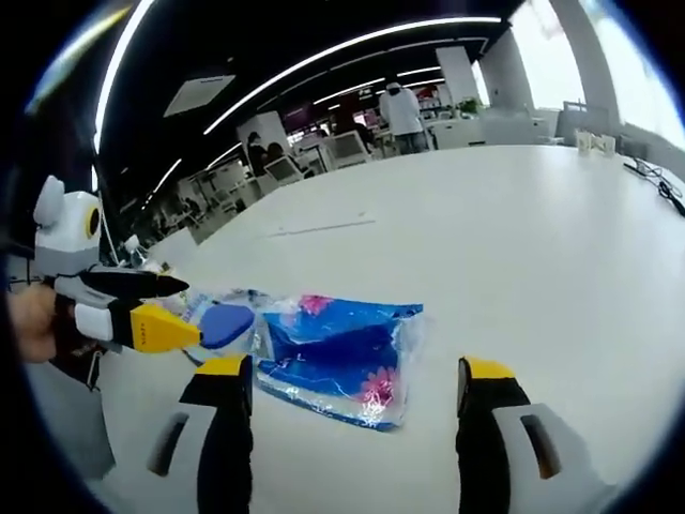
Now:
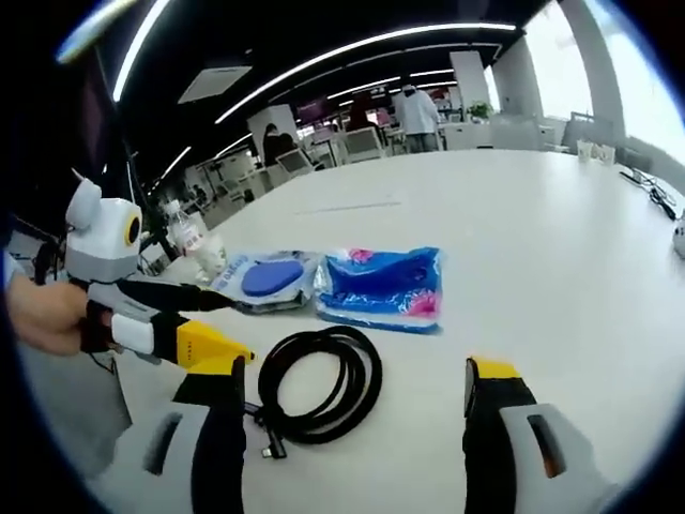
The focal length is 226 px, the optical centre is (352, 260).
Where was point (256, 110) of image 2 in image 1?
[245, 119]
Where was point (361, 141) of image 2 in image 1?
[347, 146]
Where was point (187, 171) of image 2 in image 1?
[180, 184]
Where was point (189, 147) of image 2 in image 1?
[180, 159]
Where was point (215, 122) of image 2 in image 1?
[204, 133]
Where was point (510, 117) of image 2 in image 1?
[500, 111]
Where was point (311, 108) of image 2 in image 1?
[298, 114]
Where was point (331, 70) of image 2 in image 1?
[316, 74]
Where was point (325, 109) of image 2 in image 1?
[312, 115]
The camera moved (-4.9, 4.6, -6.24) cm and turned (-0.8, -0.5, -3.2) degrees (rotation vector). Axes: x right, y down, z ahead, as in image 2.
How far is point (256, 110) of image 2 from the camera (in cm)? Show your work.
In image 1: (245, 119)
Lens distortion: too large to triangulate
Depth by eye: about 460.7 cm
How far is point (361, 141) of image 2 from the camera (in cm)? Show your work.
In image 1: (347, 146)
Lens distortion: too large to triangulate
Depth by eye: about 240.1 cm
